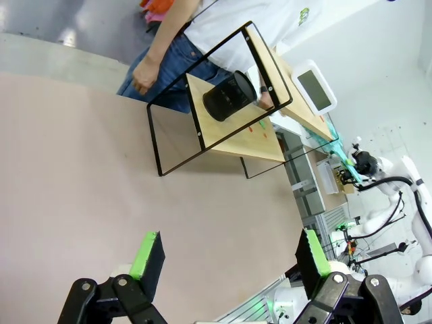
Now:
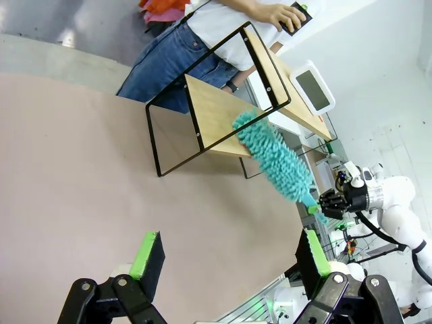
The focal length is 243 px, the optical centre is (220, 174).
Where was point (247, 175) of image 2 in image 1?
[248, 175]
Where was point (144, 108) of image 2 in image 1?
[146, 107]
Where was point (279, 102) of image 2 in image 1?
[281, 102]
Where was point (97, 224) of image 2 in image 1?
[97, 224]
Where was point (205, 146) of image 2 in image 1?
[206, 146]
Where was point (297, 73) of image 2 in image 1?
[298, 73]
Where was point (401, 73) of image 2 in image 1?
[402, 74]
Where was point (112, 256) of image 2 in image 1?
[112, 256]
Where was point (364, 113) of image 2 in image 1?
[365, 113]
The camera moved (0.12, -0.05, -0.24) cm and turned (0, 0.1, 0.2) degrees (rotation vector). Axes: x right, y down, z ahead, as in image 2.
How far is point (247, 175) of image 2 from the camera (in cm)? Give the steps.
In image 1: (248, 175)
Lens distortion: small
Without the rotation = (248, 175) rotated by (0, -0.1, -0.2) degrees = (248, 175)
Shift in x = 248 - 247 = 1 px, too small to triangulate
Estimated depth: about 96.2 cm
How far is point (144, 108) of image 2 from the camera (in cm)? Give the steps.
In image 1: (146, 107)
Lens distortion: too large to triangulate
Estimated depth: about 68.6 cm
